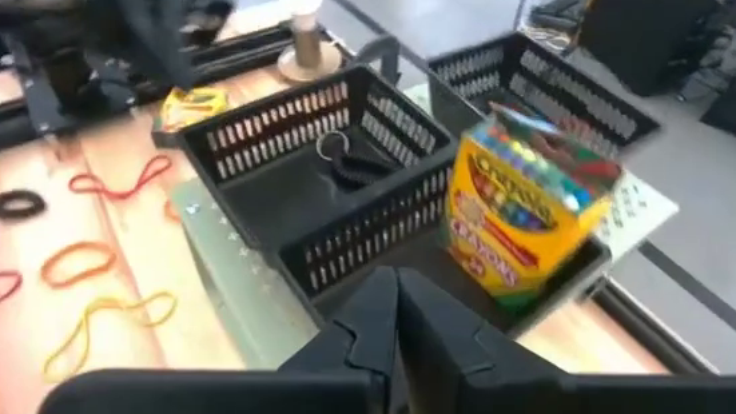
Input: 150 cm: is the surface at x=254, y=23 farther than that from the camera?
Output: no
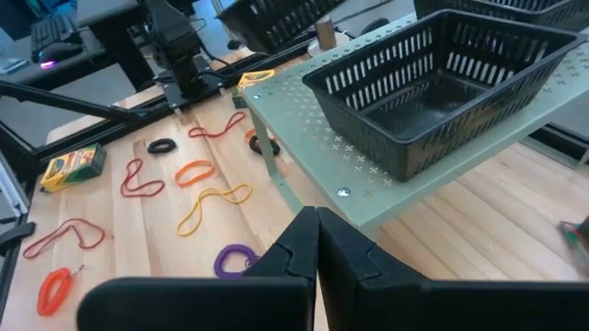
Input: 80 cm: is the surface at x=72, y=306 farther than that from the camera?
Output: no
